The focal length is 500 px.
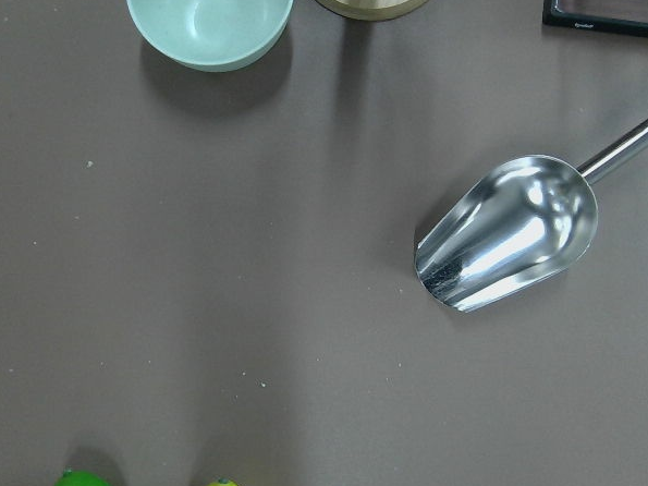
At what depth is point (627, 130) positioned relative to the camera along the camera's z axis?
1.455 feet

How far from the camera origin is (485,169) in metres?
0.443

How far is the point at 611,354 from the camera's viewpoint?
0.430 metres

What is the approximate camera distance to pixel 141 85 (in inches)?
17.85

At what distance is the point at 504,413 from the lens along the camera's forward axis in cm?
42.8

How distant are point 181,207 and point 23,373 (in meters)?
0.198

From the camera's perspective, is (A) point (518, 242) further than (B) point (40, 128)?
No

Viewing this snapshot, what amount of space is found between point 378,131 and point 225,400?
0.270 meters

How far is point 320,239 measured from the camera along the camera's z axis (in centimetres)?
44.1

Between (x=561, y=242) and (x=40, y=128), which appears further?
(x=40, y=128)

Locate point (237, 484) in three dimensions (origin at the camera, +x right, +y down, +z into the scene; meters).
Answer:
(-0.073, 0.205, 0.428)

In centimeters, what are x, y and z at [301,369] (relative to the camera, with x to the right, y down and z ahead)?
(-2.0, 10.9, 43.4)

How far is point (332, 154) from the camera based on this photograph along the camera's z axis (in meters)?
0.446

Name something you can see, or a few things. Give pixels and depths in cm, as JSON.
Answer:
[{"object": "steel scoop", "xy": [510, 230], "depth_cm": 41.2}]

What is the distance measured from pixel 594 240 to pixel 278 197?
278 millimetres

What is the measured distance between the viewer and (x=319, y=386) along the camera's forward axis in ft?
1.418

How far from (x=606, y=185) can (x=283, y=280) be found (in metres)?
0.294

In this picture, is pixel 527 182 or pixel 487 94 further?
pixel 487 94
